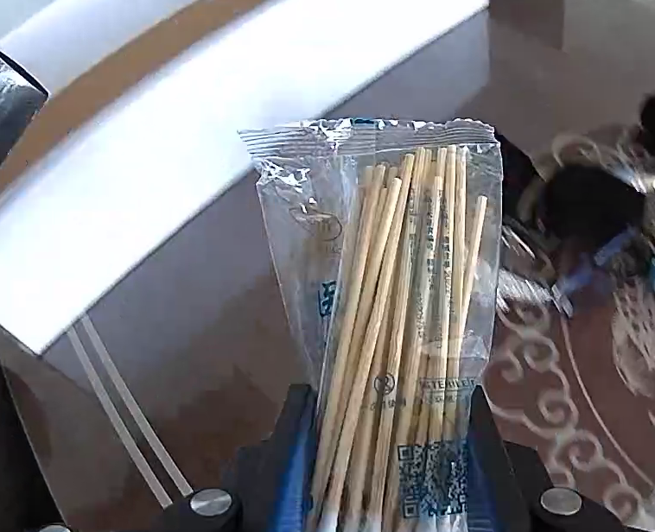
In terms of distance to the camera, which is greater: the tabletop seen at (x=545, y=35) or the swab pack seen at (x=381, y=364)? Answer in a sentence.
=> Between the tabletop seen at (x=545, y=35) and the swab pack seen at (x=381, y=364), the more distant from the lens is the tabletop.
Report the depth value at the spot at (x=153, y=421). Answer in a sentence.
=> The spot at (x=153, y=421) has a depth from the camera of 282 millimetres.
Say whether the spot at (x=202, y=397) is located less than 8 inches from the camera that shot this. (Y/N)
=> N
